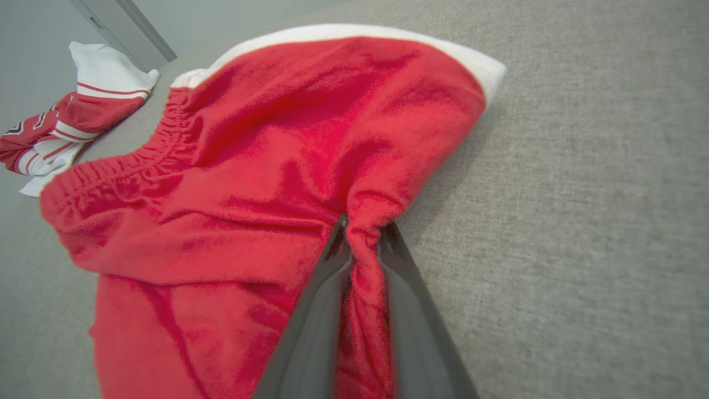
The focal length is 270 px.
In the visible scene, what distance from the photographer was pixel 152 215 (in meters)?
0.123

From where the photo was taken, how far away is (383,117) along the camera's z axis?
0.092m

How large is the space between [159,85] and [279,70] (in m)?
0.335

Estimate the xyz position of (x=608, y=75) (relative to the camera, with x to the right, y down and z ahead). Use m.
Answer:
(0.103, -0.050, 0.105)

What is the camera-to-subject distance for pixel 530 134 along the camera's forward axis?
4.00 inches

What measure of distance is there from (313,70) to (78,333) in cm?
18.8

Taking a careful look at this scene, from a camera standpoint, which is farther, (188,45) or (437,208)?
(188,45)

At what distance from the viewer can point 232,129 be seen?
0.120 metres

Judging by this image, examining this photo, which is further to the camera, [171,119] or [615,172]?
[171,119]

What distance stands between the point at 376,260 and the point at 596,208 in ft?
0.224

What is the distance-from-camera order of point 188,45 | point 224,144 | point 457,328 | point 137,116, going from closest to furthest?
point 457,328 < point 224,144 < point 137,116 < point 188,45

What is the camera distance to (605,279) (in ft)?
0.229

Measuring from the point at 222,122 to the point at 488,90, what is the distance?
0.106 m

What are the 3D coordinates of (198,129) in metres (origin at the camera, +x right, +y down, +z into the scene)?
(-0.074, -0.033, 0.130)

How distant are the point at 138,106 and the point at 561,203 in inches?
15.88

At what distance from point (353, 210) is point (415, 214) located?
0.026m

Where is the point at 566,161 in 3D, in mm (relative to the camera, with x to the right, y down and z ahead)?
(73, -12, 91)

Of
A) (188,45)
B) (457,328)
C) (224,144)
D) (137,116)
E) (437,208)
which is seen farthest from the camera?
(188,45)

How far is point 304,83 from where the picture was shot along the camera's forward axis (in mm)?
102

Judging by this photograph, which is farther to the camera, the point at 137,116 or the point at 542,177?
the point at 137,116

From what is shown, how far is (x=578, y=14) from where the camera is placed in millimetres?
135

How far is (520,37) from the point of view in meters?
0.139

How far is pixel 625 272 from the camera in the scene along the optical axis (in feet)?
0.227
